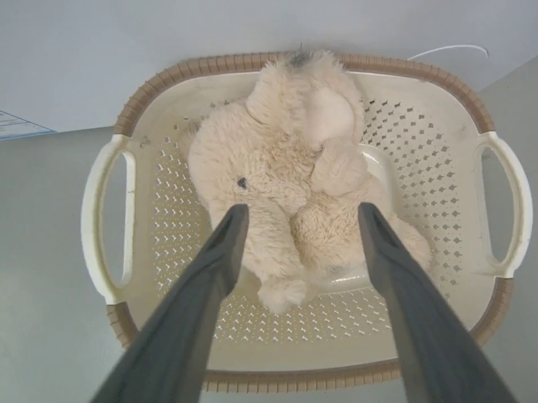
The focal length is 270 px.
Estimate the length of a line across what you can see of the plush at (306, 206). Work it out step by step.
Physical size ≈ 17.7 cm
Edges: (253, 87), (337, 275)
Size in pixels = sqrt((337 - 253)^2 + (275 - 87)^2) = 206 px
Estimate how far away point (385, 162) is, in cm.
36.2
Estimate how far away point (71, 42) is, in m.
0.18
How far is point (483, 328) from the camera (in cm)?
20.1
